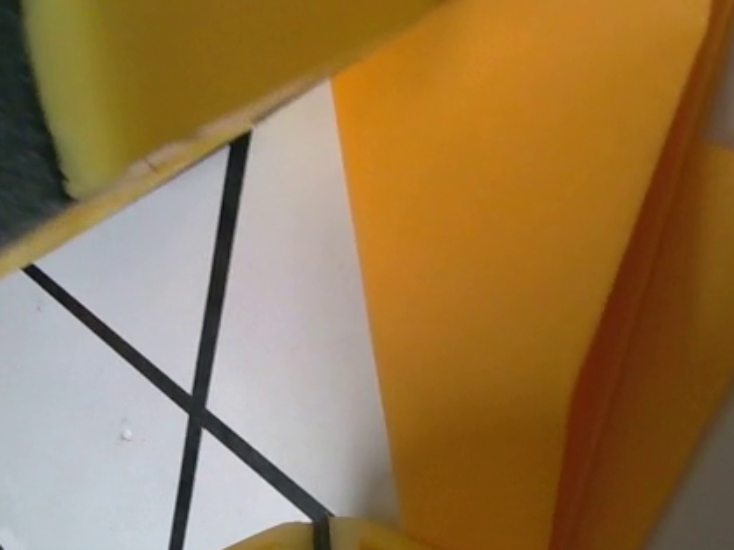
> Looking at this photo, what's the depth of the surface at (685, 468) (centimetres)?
Roughly 6.8 centimetres from the viewpoint.
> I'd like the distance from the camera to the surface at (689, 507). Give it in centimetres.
Maybe 6.8 centimetres.
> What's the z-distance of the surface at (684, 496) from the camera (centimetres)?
Around 6.9 centimetres.
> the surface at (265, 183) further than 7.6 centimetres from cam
yes
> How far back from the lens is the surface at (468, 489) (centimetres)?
It's about 8.2 centimetres away.
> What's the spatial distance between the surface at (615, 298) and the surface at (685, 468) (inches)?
approx 0.7 inches
